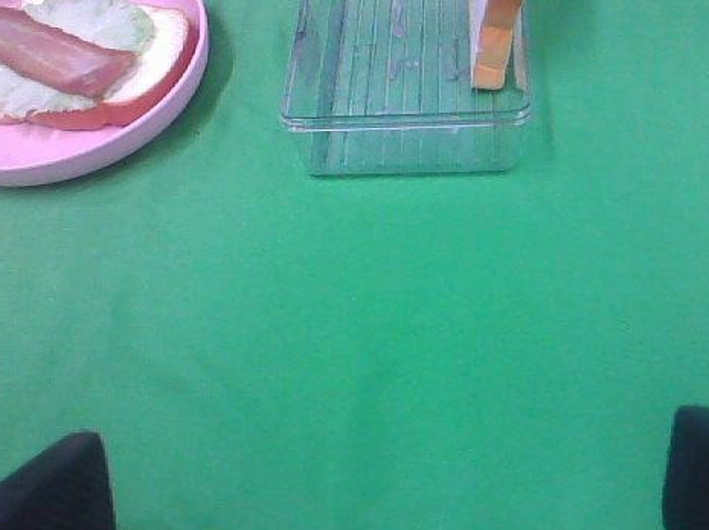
(1) Tool tip moves 18 centimetres along its heading. Still short of the plate at (38,166) afterwards?
Solution: Yes
(2) State the lateral offset of the plate at (38,166) with respect to the gripper tips. [cm] Roughly is fine.
Solution: Left by 18 centimetres
